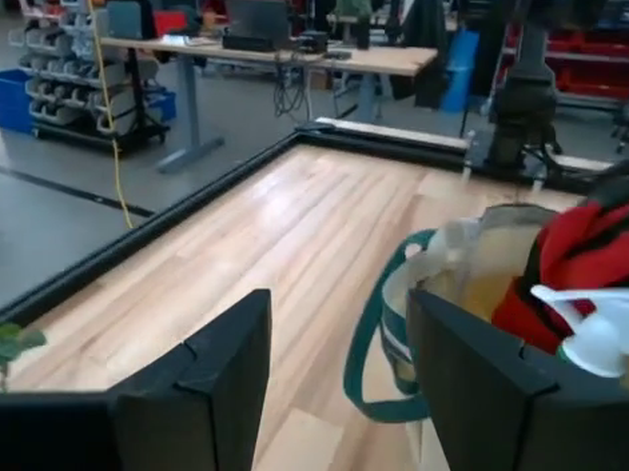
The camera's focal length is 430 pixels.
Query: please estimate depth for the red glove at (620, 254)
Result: Close to 202 millimeters.
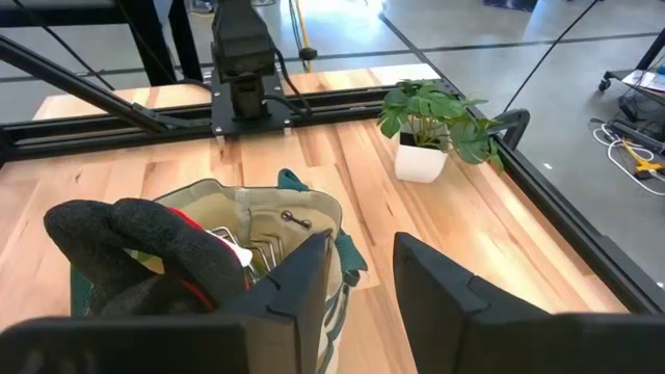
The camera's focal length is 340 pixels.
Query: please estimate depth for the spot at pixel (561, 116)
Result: Close to 2183 millimeters.
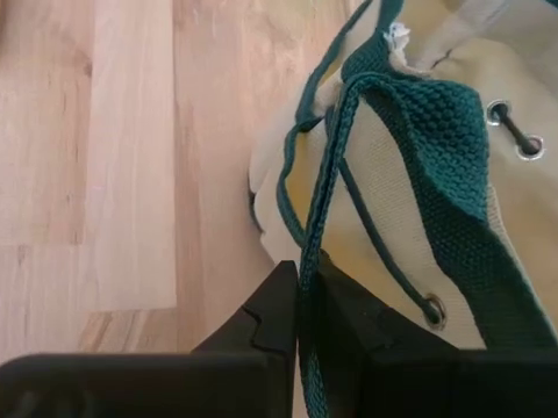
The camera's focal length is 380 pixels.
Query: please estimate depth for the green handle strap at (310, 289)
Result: Close to 93 millimeters.
